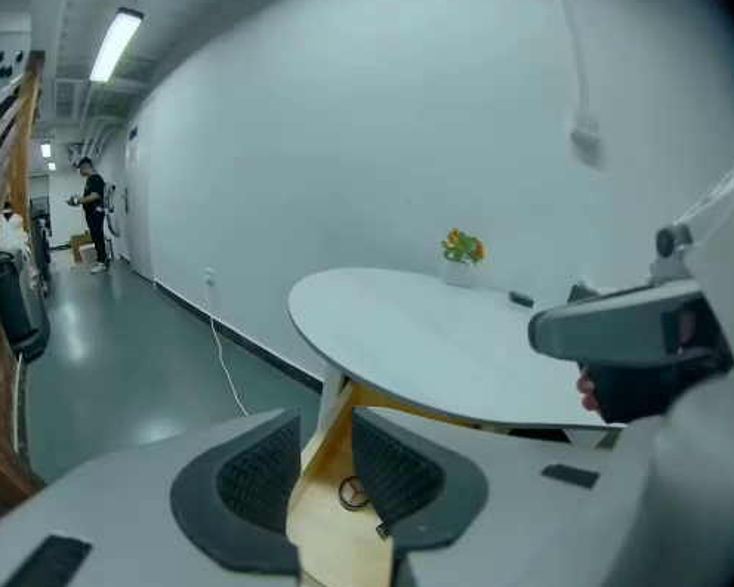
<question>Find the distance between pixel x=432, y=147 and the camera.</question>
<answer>25.9 inches</answer>
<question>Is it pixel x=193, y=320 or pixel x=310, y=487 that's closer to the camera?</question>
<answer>pixel x=310, y=487</answer>
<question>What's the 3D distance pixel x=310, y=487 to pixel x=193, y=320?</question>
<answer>67.0 inches</answer>
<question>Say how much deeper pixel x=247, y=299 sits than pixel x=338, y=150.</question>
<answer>14.7 inches</answer>
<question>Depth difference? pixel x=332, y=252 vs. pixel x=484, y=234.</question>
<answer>8.4 inches</answer>
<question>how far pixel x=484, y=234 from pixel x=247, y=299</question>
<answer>45.7 inches</answer>
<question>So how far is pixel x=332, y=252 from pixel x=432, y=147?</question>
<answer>20.5 inches</answer>
